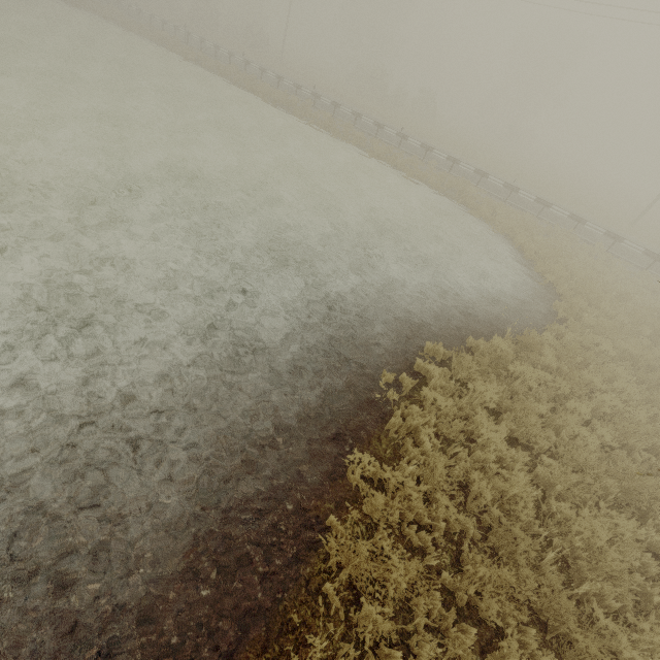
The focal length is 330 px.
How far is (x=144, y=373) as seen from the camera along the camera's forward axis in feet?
17.3

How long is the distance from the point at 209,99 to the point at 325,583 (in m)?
25.1

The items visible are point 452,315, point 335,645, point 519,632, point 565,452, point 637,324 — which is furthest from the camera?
point 637,324

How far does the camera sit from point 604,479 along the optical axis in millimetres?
5789

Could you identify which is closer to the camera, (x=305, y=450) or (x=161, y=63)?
(x=305, y=450)

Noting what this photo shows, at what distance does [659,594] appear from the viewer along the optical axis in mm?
4688

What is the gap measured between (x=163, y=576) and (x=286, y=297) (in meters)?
5.45

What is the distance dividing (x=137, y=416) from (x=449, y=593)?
4.74 meters

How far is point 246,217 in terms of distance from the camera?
33.9ft

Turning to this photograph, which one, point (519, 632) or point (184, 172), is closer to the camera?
point (519, 632)

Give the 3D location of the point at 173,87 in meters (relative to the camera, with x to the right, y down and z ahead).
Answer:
(-9.54, -14.83, 20.16)

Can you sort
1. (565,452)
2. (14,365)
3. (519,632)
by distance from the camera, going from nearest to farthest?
(519,632) → (14,365) → (565,452)

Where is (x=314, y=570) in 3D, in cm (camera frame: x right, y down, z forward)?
(-19, 283, 388)

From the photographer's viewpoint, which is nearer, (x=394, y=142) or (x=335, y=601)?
(x=335, y=601)

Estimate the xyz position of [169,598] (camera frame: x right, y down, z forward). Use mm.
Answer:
(-1645, 2755, 3385)

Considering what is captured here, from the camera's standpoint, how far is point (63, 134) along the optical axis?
1133cm

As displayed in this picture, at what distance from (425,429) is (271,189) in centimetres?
1064

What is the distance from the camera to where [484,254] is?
13.6 m

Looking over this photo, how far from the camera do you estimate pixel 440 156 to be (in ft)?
70.6

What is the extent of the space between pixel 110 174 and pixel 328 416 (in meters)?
10.2

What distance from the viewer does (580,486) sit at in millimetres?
5648

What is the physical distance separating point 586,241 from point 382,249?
48.3 ft

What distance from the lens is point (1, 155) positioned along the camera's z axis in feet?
30.5
